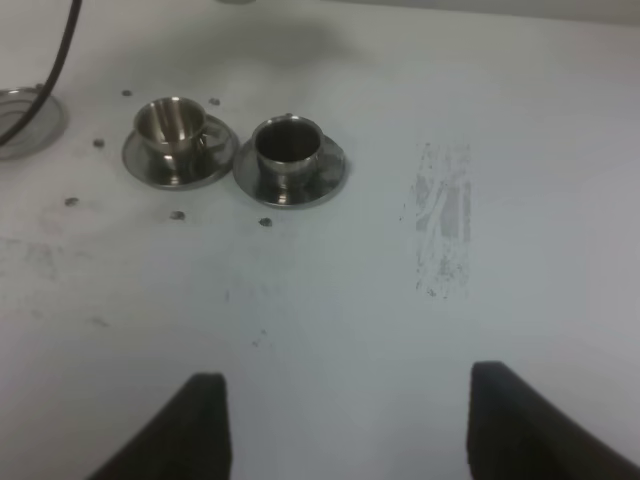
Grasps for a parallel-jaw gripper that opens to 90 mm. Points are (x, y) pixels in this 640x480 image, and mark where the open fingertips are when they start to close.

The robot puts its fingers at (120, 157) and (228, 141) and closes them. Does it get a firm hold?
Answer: Yes

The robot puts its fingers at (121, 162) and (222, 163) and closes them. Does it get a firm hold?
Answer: Yes

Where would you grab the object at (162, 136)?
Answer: [[138, 178], [237, 137]]

